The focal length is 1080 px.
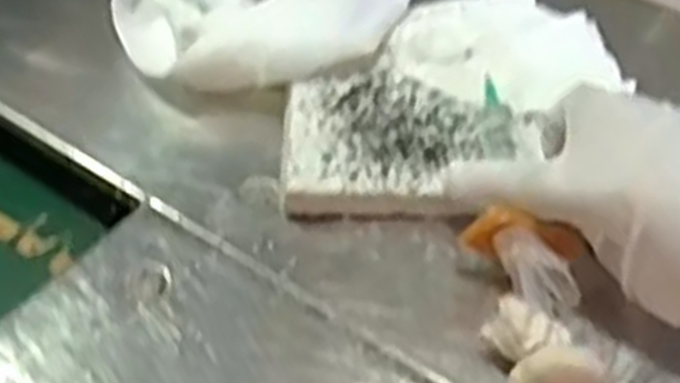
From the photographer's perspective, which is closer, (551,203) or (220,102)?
(551,203)

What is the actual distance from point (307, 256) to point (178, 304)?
6.2 centimetres

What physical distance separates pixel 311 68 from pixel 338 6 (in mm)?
33

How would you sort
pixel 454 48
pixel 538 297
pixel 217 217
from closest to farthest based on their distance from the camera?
pixel 538 297 → pixel 217 217 → pixel 454 48

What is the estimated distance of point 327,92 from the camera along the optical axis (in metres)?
0.522

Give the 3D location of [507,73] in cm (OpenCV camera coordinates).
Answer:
(8.0, -5.6, 52.8)

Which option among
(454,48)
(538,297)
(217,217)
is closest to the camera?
(538,297)

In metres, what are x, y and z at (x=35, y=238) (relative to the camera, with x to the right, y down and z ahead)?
(-0.148, 0.023, 0.513)

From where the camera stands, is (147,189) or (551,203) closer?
(551,203)

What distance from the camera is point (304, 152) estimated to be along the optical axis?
48.9 centimetres

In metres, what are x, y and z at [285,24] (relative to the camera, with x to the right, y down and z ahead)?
(-0.026, -0.080, 0.516)

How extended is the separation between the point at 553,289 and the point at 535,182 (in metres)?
0.044

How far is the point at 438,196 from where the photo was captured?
1.570ft

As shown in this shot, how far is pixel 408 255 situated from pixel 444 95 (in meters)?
0.093

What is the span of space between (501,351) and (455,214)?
3.05 inches

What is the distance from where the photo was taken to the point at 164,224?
1.576 feet

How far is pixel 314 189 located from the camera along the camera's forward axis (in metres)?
0.472

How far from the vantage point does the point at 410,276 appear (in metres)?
0.465

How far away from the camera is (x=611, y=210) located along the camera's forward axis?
413mm

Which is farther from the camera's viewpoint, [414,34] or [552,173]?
[414,34]

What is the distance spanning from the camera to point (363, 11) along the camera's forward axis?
0.528 metres

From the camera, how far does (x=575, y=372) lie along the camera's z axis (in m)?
0.394

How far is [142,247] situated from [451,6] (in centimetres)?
21.1
